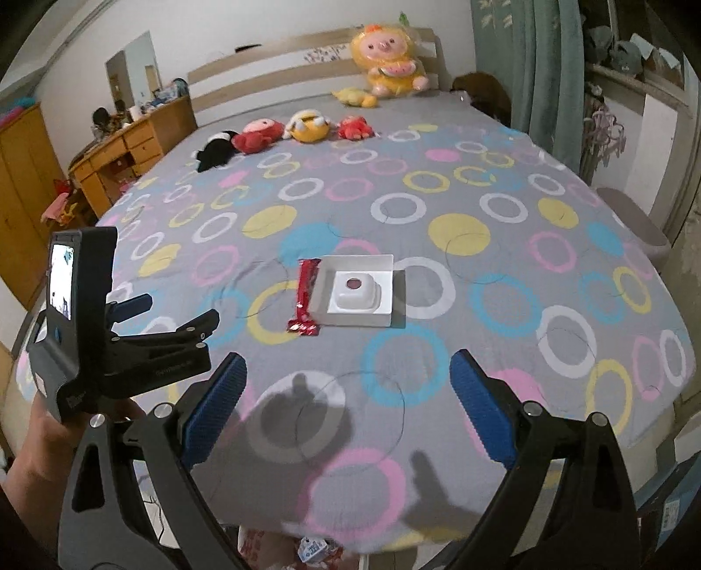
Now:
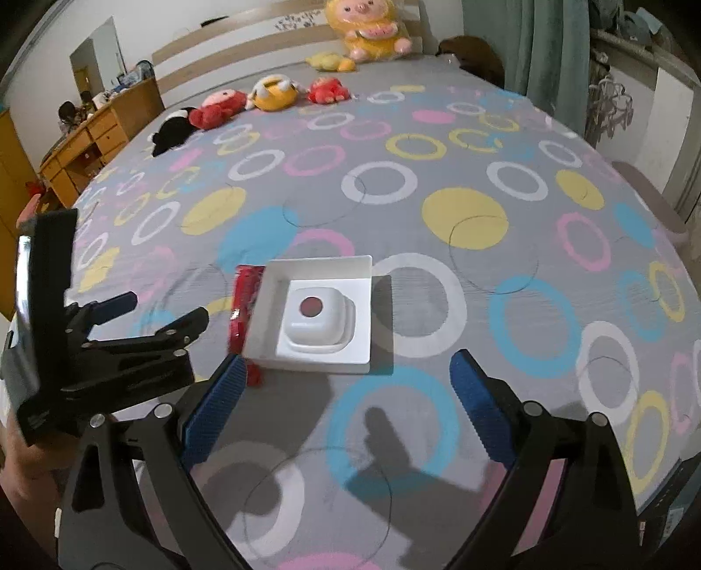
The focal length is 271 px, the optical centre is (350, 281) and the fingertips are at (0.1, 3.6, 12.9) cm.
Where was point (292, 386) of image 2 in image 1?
[338, 334]
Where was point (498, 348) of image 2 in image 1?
[476, 317]
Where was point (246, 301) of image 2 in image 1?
[307, 280]
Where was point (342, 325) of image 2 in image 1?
[373, 297]
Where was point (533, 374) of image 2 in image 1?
[501, 334]
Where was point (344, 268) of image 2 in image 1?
[374, 263]
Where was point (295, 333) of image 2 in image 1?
[342, 299]
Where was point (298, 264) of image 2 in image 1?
[341, 260]
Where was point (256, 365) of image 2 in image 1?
[314, 321]
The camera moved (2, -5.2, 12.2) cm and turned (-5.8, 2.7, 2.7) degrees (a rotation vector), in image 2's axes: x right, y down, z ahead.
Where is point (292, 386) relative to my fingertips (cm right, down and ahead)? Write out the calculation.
In image 1: (338, 334)
Lens distortion: too large to triangulate
Depth: about 20.0 cm
Right of the camera: about -4.6 cm
Down from the camera: about 8.4 cm
From the fingertips = (right, down, depth) - fingertips = (-4.6, 8.4, 20.0) - (0.1, 3.6, 12.9) = (-4.7, 4.8, 7.1) cm
Would the fingertips close on that exact spot? no
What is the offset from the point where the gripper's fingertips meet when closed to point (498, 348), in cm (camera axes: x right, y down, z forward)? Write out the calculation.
In image 1: (476, 317)
Lens distortion: too large to triangulate
Depth: about 19.7 cm
Right of the camera: about 12.4 cm
Down from the camera: about 5.6 cm
From the fingertips = (right, down, depth) - fingertips = (12.4, 5.6, 19.7) - (0.1, 3.6, 12.9) = (12.3, 2.0, 6.8) cm
Would the fingertips close on that exact spot? no
